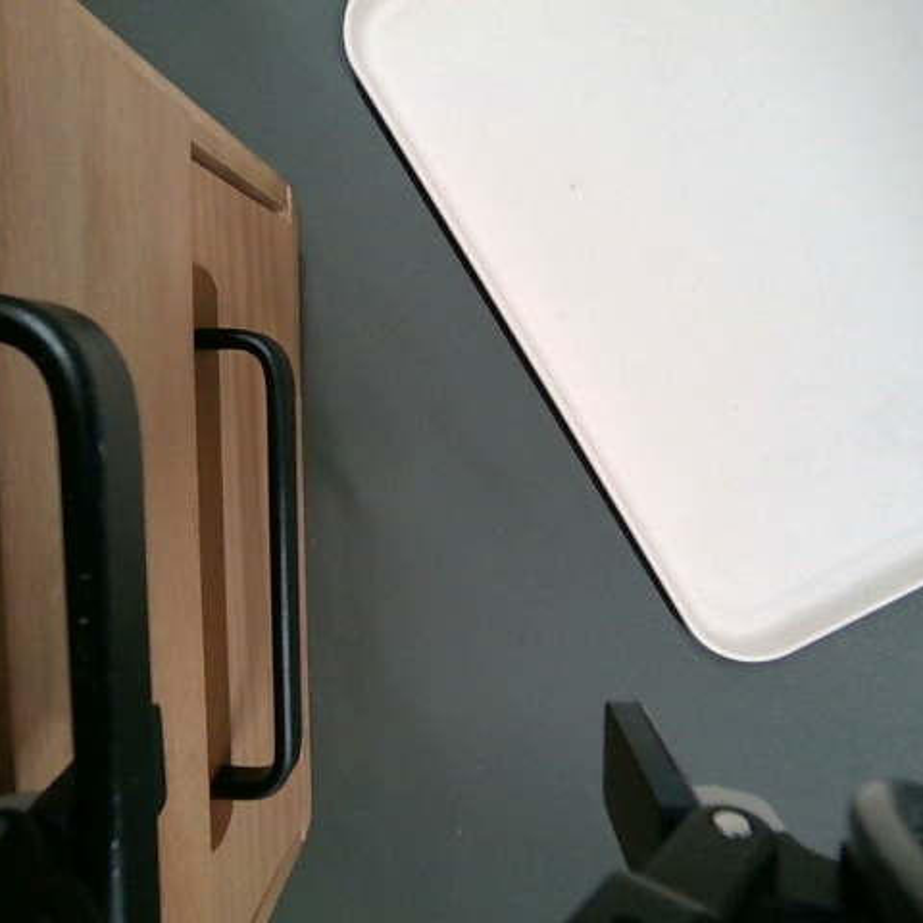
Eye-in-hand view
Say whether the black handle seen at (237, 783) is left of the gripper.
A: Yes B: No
A
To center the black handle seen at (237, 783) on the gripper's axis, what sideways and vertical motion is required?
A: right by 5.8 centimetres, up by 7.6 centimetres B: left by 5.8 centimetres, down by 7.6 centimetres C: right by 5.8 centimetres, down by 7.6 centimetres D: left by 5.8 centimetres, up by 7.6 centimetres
B
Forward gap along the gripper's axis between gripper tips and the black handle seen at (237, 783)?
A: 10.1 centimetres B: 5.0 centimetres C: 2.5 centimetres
A
